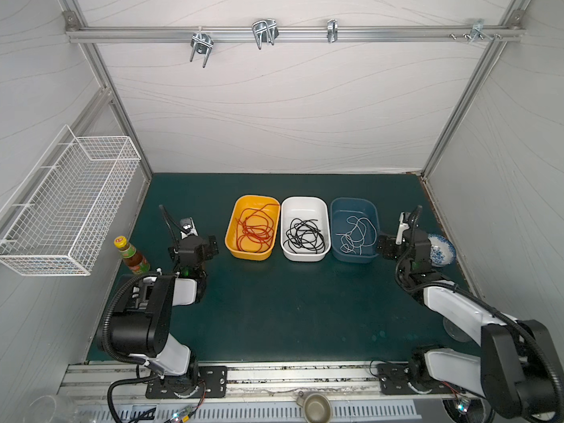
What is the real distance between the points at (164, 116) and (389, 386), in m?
1.089
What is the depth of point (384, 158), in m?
1.213
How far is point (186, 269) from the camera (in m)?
0.738
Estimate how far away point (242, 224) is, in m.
1.063
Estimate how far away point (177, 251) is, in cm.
72.2
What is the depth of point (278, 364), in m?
0.782
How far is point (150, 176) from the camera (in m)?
1.240
